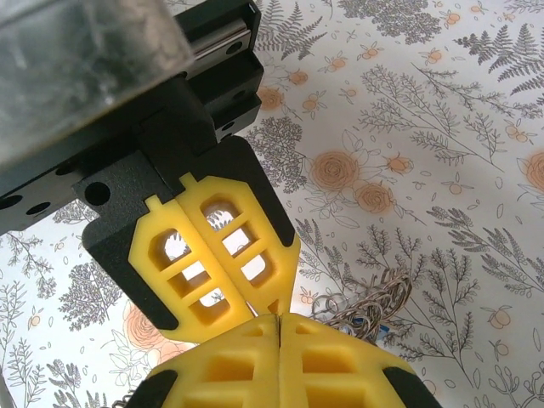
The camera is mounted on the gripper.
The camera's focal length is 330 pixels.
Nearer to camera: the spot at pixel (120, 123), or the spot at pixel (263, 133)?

The spot at pixel (120, 123)

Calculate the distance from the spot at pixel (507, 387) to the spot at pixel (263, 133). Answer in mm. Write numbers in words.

Two hundred sixty-five millimetres

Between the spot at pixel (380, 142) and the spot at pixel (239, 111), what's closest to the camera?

The spot at pixel (239, 111)

